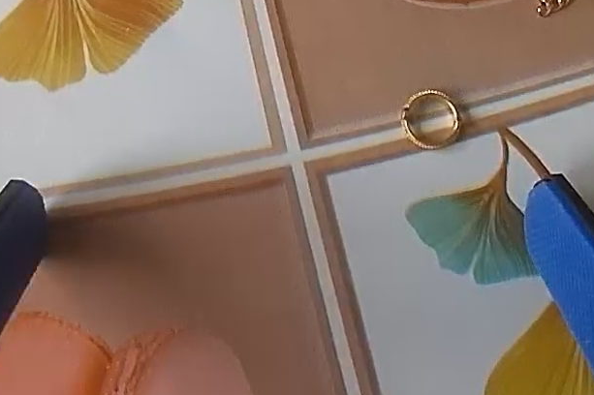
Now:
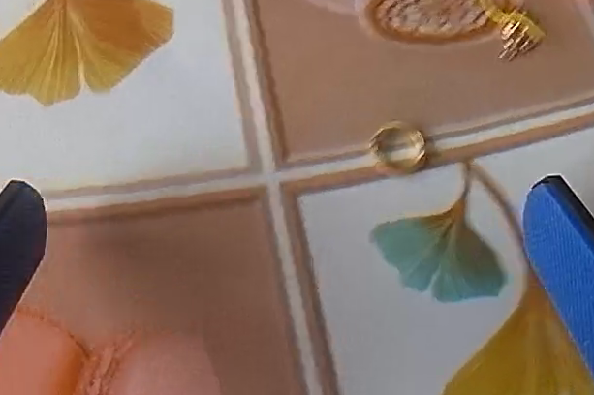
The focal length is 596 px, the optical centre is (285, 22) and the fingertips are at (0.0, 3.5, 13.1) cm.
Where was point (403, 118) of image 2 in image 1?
[434, 85]
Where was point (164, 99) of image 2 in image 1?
[176, 76]
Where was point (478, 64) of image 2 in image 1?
[511, 23]
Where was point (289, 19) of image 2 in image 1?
out of view
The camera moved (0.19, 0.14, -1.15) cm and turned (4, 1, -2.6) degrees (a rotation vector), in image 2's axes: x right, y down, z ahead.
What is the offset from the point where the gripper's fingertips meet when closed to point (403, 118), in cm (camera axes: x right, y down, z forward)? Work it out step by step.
In image 1: (434, 85)
Lens distortion: too large to triangulate
Depth ≈ 13.9 cm
Right of the camera = (x - centre x) * depth / focal length = (403 - 285) * 13.9 / 596 = 2.8 cm
Down from the camera = (y - centre y) * depth / focal length = (118 - 22) * 13.9 / 596 = 2.2 cm
From the fingertips = (right, down, depth) - fingertips = (2.8, 2.2, 13.9) - (0.0, 3.5, 13.1) = (2.8, -1.3, 0.8) cm
Would the fingertips close on that exact spot? maybe
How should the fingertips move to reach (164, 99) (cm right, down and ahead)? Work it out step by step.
In image 1: (176, 76)
Lens distortion: small
Corrected for the turn = (176, 76) rotated by (-4, -1, 2.6) degrees = (161, 113)
Parallax in y = 113 - 99 = 14 px
Pixels from centre = 113 - 22 = 91 px
Depth = (focal length * move down - pixels from centre * move ahead) / parallax = (596 * 0.14 - 91 * (-1.15)) / 14 = (83.44 - (-104.65)) / 14 = 188.09 / 14 = 13.4 cm
Right of the camera = (x - centre x) * depth / focal length = (164 - 285) * 13.4 / 596 = -2.7 cm
Down from the camera = (y - centre y) * depth / focal length = (99 - 22) * 13.4 / 596 = 1.7 cm
From the fingertips = (right, down, depth) - fingertips = (-2.7, 1.7, 13.4) - (0.0, 3.5, 13.1) = (-2.7, -1.8, 0.3) cm
Would the fingertips close on that exact spot? maybe
